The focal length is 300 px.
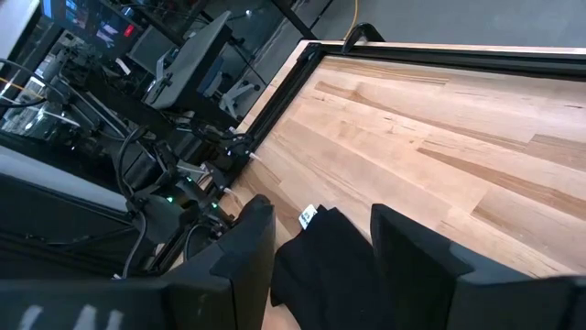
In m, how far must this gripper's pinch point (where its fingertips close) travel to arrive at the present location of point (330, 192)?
0.403

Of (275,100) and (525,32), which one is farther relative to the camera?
(525,32)

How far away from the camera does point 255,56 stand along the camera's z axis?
3760mm

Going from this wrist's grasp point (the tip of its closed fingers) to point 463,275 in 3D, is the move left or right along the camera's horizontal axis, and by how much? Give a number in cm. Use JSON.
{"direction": "right", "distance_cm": 2.2}

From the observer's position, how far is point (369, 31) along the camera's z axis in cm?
64.7

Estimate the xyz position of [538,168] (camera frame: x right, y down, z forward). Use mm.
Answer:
(252, 3, 310)

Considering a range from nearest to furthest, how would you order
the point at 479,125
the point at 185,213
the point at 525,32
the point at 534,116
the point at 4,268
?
1. the point at 534,116
2. the point at 479,125
3. the point at 185,213
4. the point at 4,268
5. the point at 525,32

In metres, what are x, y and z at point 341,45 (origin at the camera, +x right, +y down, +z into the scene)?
(0.103, -0.283, 0.703)

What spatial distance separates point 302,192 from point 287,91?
338 millimetres

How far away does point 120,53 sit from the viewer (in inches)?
50.19

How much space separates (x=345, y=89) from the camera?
0.630m

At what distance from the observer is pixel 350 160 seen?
0.513 metres

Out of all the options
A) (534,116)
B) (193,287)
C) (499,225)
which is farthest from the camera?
(534,116)

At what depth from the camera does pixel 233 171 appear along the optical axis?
0.762 m

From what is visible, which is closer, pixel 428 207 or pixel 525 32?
pixel 428 207

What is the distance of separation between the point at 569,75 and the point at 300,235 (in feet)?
1.313

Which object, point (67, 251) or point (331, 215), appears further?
point (67, 251)

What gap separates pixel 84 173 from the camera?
3.392 metres

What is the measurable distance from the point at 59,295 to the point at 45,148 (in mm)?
4284

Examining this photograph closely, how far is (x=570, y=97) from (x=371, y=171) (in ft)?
0.813

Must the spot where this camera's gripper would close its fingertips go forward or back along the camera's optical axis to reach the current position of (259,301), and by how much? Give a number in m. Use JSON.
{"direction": "back", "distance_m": 0.027}

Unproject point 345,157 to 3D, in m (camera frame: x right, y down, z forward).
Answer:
(0.083, -0.014, 0.524)

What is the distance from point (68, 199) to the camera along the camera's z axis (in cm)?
315.2

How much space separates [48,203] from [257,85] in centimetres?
248.9

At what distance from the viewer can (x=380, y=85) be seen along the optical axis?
557 millimetres

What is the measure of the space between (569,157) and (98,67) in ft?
2.135

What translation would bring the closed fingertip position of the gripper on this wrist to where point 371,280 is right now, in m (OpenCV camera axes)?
(0.079, 0.122, 0.258)
